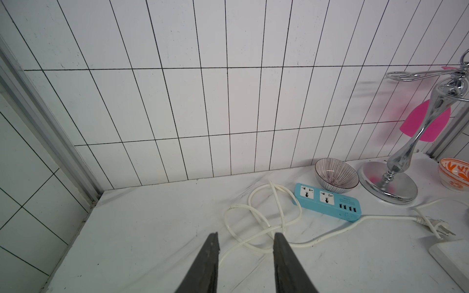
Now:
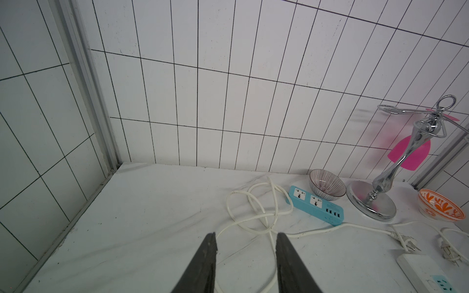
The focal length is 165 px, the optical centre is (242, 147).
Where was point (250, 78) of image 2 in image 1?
[228, 69]
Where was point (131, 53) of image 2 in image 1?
[76, 65]
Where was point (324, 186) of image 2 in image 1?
[332, 176]
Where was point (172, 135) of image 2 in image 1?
[151, 151]
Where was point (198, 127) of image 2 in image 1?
[179, 138]
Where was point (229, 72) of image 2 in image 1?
[201, 67]
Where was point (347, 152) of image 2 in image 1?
[354, 132]
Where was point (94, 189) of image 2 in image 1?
[74, 230]
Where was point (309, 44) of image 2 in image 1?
[293, 13]
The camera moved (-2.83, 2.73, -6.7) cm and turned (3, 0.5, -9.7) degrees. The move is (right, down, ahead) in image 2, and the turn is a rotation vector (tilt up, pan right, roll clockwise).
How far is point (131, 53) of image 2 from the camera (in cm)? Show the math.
Match in image 1: (76, 65)
Lens distortion: small, but non-square pixels can throw off triangulation
Estimated depth ≈ 37.4 cm
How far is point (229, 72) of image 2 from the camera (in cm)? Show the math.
Match in image 1: (201, 67)
Lens distortion: small, but non-square pixels can throw off triangulation
Estimated depth ≈ 41.8 cm
